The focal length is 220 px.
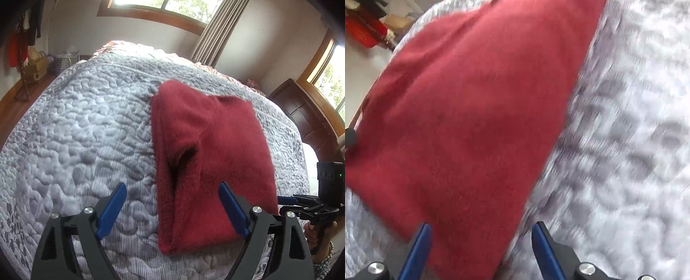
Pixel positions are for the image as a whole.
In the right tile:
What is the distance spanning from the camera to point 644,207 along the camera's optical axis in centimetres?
12.8

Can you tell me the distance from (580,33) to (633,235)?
169 mm

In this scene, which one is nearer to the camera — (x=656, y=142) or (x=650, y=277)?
(x=650, y=277)

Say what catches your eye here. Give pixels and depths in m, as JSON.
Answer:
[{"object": "quilt", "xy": [659, 153], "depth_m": 0.138}]

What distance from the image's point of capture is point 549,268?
0.287 feet

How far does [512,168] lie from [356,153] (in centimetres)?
20.0

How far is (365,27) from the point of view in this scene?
4.793 ft

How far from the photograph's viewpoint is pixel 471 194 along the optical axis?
0.14 m

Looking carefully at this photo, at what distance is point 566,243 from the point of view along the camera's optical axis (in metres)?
0.14

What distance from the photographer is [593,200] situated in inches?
5.79

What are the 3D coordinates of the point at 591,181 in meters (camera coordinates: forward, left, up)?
(0.155, -0.055, -0.029)

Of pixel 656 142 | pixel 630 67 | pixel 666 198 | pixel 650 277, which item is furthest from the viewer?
pixel 630 67

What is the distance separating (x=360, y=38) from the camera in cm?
150.8

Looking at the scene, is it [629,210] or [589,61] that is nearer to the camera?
[629,210]

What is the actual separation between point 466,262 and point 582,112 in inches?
5.96

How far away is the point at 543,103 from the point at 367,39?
2.17 m

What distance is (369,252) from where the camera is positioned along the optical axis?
0.634 ft

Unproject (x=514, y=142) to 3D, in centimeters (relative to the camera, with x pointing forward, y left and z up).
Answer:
(15.0, 0.2, -0.1)
